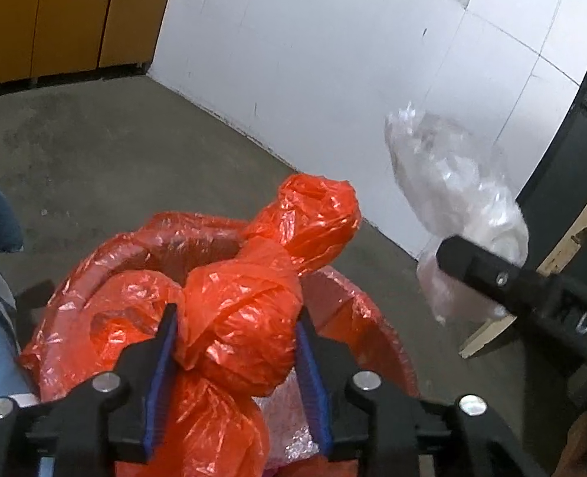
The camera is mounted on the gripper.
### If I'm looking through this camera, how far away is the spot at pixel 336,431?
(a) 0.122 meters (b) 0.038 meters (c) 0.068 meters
c

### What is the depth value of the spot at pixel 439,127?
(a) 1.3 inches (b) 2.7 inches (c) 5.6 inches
c

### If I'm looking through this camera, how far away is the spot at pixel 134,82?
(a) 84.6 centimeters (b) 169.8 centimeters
b

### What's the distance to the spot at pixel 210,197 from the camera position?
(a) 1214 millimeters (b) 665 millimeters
a

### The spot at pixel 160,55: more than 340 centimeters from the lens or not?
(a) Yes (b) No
b

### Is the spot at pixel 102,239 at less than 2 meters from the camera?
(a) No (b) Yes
b

